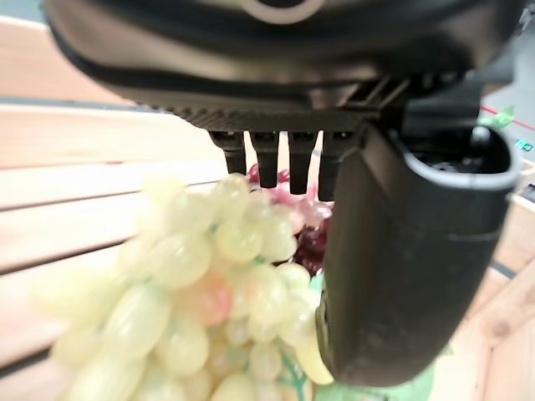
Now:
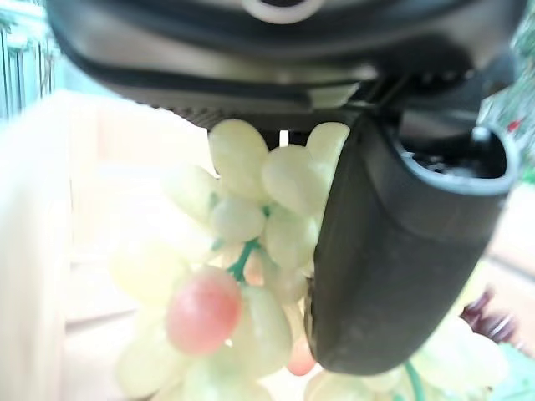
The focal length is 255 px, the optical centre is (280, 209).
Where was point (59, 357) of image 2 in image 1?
out of view
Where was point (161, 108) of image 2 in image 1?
on the gripper
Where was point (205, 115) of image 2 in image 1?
on the gripper
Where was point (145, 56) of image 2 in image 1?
on the gripper
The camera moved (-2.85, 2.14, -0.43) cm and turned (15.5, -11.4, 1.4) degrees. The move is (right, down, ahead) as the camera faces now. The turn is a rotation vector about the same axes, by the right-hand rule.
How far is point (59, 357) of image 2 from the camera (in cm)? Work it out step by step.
In image 1: out of view, so can't triangulate
Estimated depth: about 12.4 cm
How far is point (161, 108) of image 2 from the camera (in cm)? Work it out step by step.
In image 1: it moves with the camera, so can't triangulate
Estimated depth: about 6.2 cm
